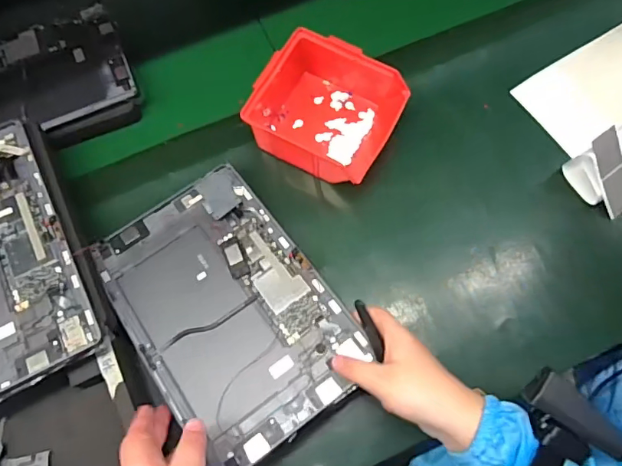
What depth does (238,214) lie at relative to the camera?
46.9 centimetres

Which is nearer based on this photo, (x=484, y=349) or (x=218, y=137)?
(x=484, y=349)

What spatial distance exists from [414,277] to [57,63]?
0.477 metres

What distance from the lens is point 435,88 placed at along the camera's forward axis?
52.8 centimetres

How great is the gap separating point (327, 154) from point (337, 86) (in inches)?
3.48

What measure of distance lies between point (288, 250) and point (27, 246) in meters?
0.232

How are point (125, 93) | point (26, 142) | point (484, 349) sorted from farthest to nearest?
point (125, 93) → point (26, 142) → point (484, 349)

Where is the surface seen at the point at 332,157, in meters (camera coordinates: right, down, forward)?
(0.024, -0.081, 0.510)

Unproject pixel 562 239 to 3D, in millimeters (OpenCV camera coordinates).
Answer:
(255, 7, 467)

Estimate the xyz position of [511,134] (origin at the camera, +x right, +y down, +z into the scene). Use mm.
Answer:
(221, -108, 513)

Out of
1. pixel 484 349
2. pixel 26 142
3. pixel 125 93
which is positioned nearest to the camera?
pixel 484 349

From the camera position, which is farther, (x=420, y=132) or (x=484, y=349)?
(x=420, y=132)

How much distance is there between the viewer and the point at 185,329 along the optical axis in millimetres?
434

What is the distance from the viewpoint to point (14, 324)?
1.355 feet

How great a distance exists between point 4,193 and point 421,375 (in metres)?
0.414

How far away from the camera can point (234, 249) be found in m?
0.455

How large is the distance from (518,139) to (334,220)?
220 millimetres

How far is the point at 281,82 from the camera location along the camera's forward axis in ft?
1.781

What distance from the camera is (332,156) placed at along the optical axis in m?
0.511

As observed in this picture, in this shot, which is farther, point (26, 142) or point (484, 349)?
point (26, 142)

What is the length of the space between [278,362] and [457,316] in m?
0.179

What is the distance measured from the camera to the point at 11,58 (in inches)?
22.83

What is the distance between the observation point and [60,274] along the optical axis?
1.404ft
